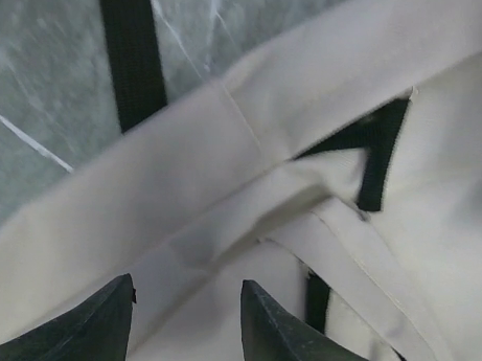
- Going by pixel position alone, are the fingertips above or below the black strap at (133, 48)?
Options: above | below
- below
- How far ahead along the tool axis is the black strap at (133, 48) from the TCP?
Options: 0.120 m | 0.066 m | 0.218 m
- 0.120 m
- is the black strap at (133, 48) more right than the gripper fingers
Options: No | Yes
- No
